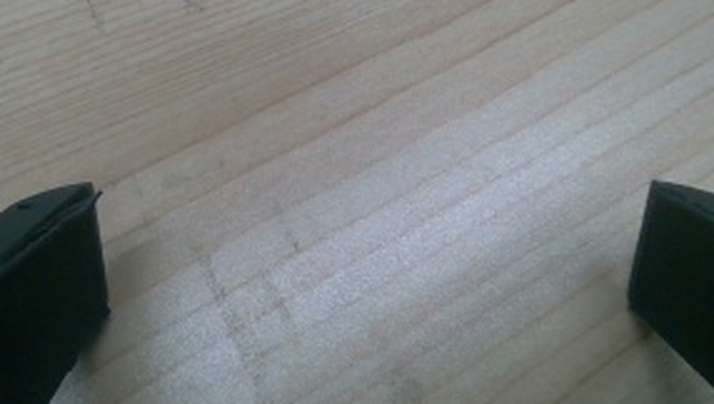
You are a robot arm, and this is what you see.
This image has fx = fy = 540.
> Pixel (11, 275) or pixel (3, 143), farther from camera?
Given pixel (11, 275) and pixel (3, 143), the farther one from the lens is pixel (3, 143).
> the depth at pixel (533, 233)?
The picture puts pixel (533, 233) at a depth of 105 millimetres.
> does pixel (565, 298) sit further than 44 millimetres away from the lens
Yes.
